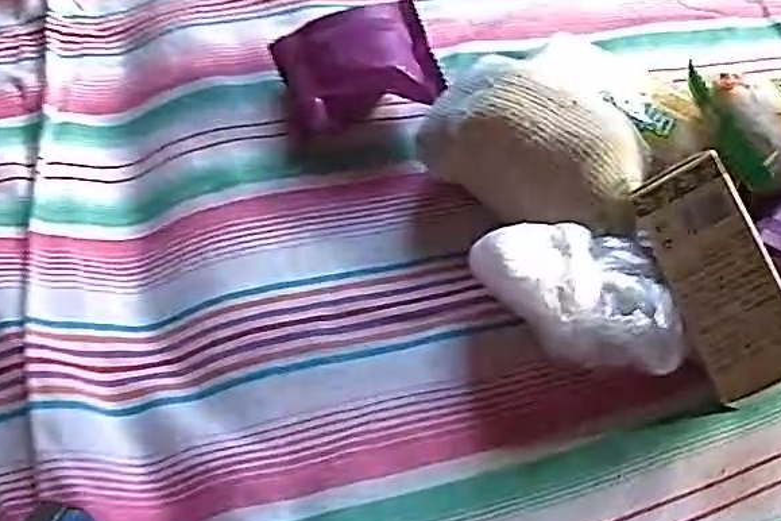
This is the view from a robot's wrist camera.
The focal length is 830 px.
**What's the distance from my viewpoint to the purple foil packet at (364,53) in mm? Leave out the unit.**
291

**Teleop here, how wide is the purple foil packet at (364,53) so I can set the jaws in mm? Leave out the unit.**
55

